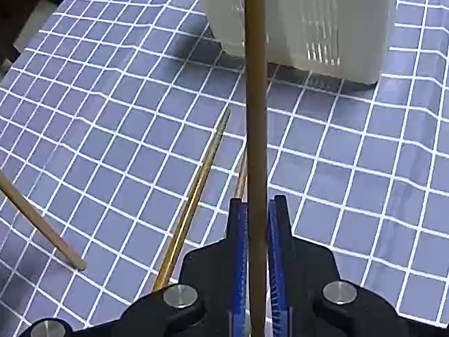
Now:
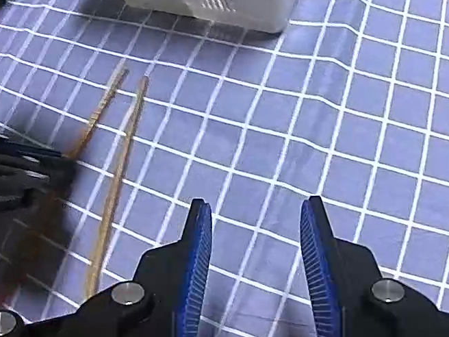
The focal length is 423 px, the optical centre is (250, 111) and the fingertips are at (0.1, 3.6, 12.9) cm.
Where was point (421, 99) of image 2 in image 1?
out of view
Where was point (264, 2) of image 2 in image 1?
[367, 57]
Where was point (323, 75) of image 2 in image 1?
[417, 122]
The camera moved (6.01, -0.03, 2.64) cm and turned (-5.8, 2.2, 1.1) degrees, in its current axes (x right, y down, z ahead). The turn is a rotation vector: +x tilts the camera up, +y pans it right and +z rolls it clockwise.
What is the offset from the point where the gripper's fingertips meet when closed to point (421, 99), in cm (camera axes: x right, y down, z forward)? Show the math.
Match in image 1: out of view, so can't triangulate
Estimated depth ≈ 23.8 cm
Right of the camera ≈ 10.3 cm
Down from the camera ≈ -0.7 cm
From the fingertips = (right, down, depth) - fingertips = (10.3, -0.7, 23.8) - (0.1, 3.6, 12.9) = (10.2, -4.3, 10.9) cm
Between the fingers? no
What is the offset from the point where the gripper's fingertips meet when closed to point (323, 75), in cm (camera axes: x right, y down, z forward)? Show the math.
Match in image 1: (417, 122)
Lens distortion: too large to triangulate
Estimated depth ≈ 25.4 cm
Right of the camera = (x - centre x) × depth / focal length = (323 - 250) × 25.4 / 423 = 4.4 cm
Down from the camera = (y - centre y) × depth / focal length = (75 - 111) × 25.4 / 423 = -2.2 cm
From the fingertips = (right, down, depth) - fingertips = (4.4, -2.2, 25.4) - (0.1, 3.6, 12.9) = (4.3, -5.8, 12.5) cm
Between the fingers? no
